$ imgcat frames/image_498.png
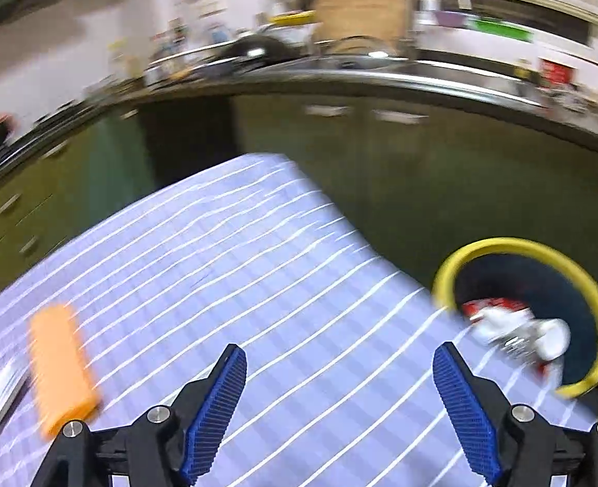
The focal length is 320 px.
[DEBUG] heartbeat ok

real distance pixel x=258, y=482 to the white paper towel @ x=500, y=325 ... 295 mm
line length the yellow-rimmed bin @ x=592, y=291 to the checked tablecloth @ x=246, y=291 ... 414 mm
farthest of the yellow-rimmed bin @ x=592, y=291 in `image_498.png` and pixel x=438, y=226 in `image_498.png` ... pixel x=438, y=226 in `image_498.png`
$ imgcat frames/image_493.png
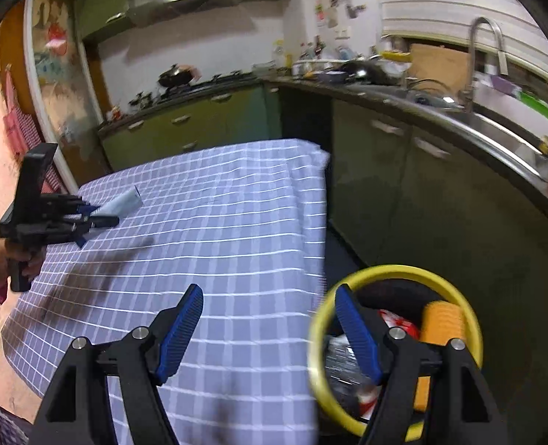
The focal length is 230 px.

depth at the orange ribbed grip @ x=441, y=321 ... 206 mm
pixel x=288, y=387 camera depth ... 153 mm
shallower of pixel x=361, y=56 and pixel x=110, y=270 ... pixel x=110, y=270
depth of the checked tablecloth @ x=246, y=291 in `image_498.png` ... 284 mm
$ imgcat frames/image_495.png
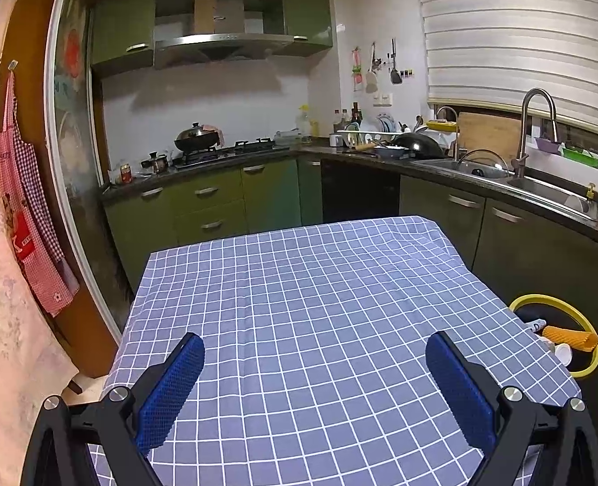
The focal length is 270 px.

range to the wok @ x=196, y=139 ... 1589 mm
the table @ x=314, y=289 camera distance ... 445 mm
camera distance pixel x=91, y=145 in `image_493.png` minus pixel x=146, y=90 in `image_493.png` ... -406 mm
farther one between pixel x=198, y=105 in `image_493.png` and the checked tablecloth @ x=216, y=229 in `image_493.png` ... pixel x=198, y=105 in `image_493.png`
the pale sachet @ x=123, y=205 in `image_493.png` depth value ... 278 mm
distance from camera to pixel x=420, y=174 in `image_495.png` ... 980 mm
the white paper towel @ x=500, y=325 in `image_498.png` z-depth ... 297 mm
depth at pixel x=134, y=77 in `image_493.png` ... 1415 mm
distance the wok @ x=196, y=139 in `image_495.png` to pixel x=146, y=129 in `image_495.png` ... 497 mm
